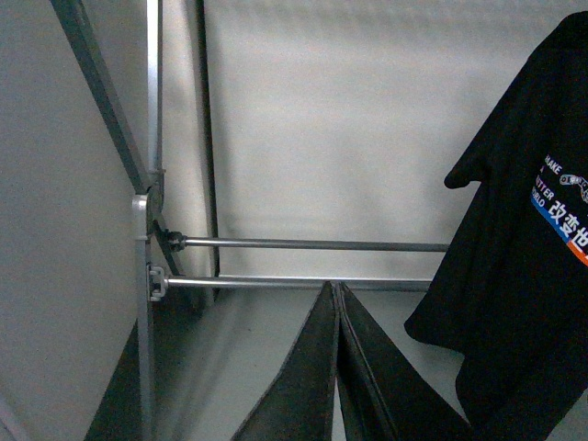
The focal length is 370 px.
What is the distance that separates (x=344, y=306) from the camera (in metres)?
0.088

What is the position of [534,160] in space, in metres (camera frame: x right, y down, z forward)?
(0.434, -0.118, 0.656)

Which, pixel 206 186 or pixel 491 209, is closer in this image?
pixel 491 209

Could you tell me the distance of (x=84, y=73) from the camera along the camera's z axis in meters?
0.562

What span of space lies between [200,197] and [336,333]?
144.3 cm

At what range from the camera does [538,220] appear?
2.178 feet

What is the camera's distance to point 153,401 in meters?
1.011

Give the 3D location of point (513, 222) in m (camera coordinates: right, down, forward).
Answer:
(0.428, -0.006, 0.711)

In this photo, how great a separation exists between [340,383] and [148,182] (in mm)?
867

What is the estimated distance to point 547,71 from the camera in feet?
2.021

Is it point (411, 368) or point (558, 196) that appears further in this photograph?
point (558, 196)

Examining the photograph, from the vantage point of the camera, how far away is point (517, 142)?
66.8cm

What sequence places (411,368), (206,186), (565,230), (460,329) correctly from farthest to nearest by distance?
(206,186) > (460,329) > (565,230) > (411,368)

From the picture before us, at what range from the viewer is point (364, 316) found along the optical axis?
3.37 inches

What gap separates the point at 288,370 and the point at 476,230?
801mm

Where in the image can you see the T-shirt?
(524, 277)

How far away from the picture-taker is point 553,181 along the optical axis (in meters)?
0.628

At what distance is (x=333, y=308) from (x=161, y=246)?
103.9 centimetres
